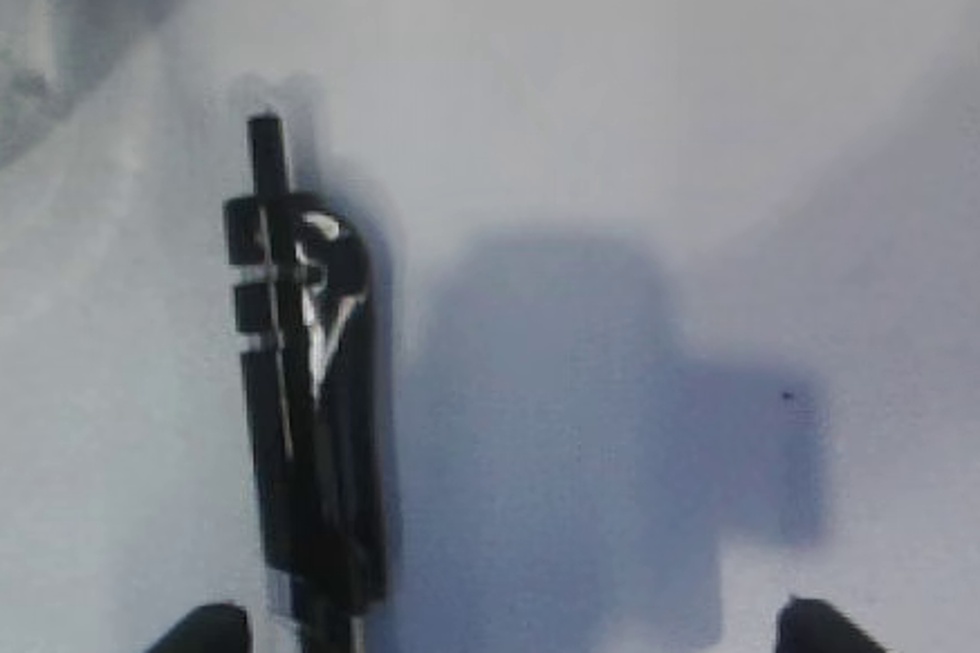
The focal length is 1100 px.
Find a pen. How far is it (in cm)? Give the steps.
Pixel: (303, 290)
Edges: (262, 546), (382, 534)
Size in the image = √((382 - 262)² + (546 - 534)²) = 121 px
Actual size ≈ 1.4 cm
Distance from the camera = focal length × actual size / size in the image = 1100 × 1.4 / 121 = 12.7 cm
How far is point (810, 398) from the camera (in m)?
0.13
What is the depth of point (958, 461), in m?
0.14
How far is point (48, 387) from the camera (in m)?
0.13
